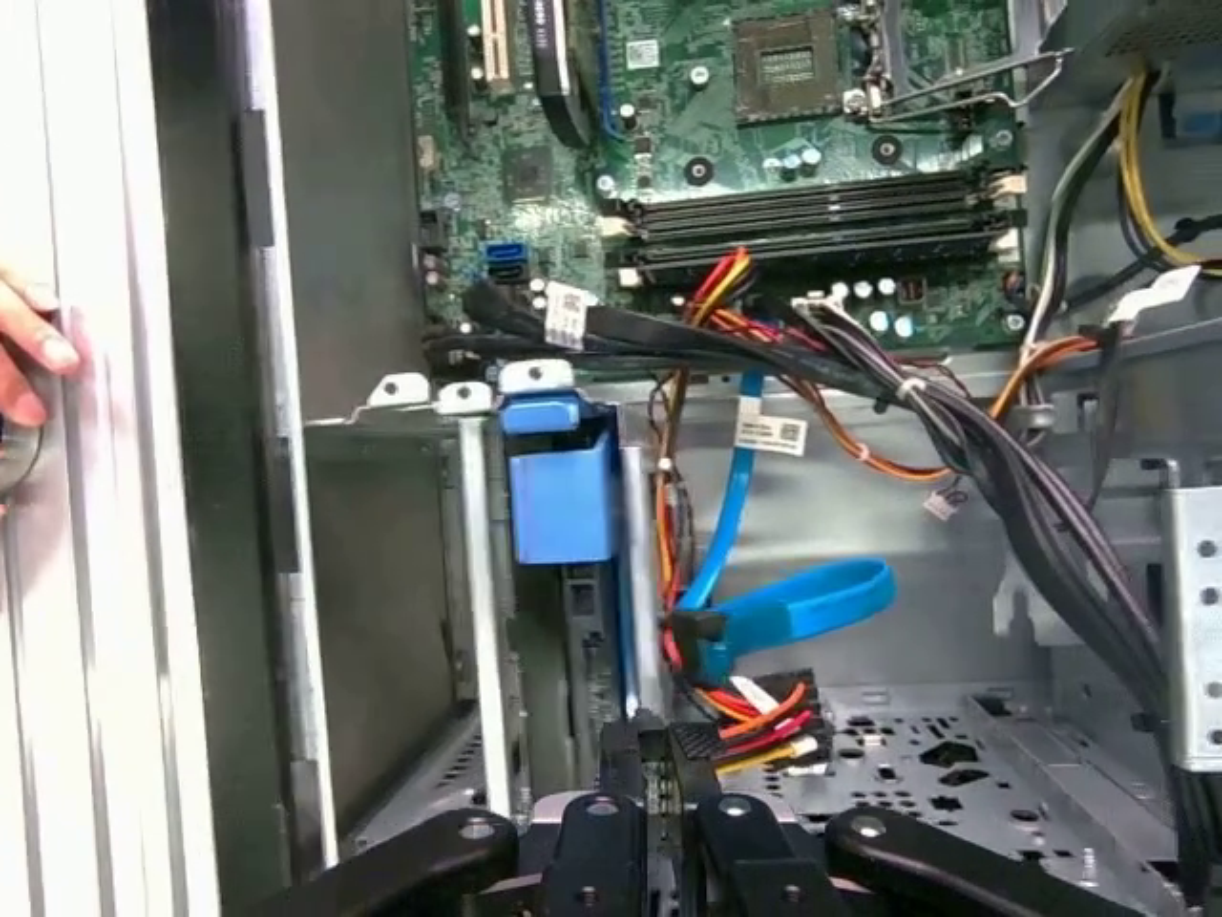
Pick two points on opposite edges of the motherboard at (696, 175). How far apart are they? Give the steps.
Actual span: about 23.7 cm
Edge pixels: (421, 175), (1012, 175)
Apparent span = 1012 - 421 = 591 px
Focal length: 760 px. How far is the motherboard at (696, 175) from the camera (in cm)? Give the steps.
Depth = focal length * actual span / apparent span = 760 * 23.7 / 591 = 30.5 cm
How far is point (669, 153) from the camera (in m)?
0.31
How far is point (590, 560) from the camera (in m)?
0.18
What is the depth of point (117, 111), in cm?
36.3
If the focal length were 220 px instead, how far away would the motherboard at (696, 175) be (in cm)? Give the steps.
Depth = focal length * actual span / apparent span = 220 * 23.7 / 591 = 8.8 cm
